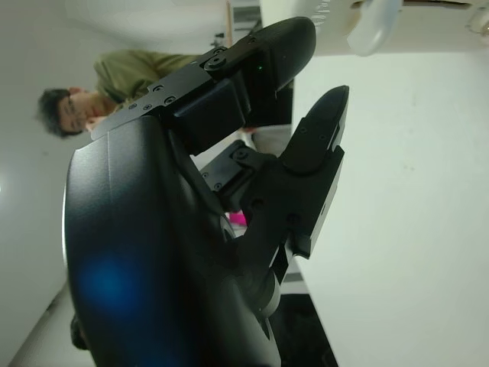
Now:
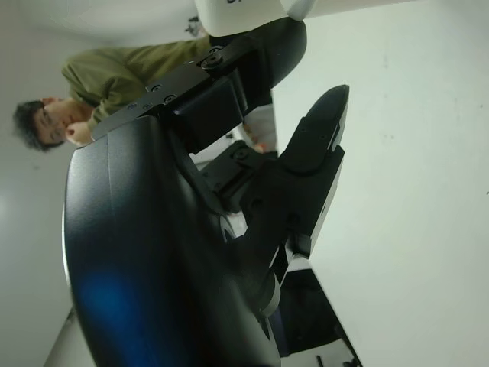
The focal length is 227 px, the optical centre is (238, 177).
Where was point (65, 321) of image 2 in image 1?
[44, 312]
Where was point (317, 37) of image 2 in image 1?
[348, 70]
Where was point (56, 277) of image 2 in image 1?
[45, 265]
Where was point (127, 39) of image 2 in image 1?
[156, 46]
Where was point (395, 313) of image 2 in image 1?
[393, 342]
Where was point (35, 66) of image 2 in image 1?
[66, 57]
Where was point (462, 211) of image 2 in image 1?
[472, 244]
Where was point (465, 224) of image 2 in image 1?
[474, 256]
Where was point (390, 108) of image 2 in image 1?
[413, 143]
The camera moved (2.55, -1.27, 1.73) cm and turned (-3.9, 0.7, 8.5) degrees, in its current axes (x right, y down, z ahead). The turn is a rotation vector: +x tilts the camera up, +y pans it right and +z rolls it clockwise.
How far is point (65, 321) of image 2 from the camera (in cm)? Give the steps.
Match in image 1: (44, 312)
Lens distortion: small
Without the rotation = (44, 312) rotated by (3.9, -0.7, -8.5) degrees = (68, 319)
Disparity in x = 68 - 65 = 3 px, too small to triangulate
Depth by eye ≈ 260.3 cm
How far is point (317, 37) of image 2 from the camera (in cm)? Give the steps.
Match in image 1: (348, 70)
Lens distortion: small
Without the rotation = (348, 70) rotated by (3.9, -0.7, -8.5) degrees = (330, 36)
Disparity in x = 330 - 317 = 13 px
Pixels from centre = 330 - 238 = 92 px
Depth = (focal length × move right - pixels from centre × move ahead) / disparity = (227 × 2.55 - 92 × 1.73) / 13 = (578.85 - 159.16) / 13 = 419.69 / 13 = 32.3 cm
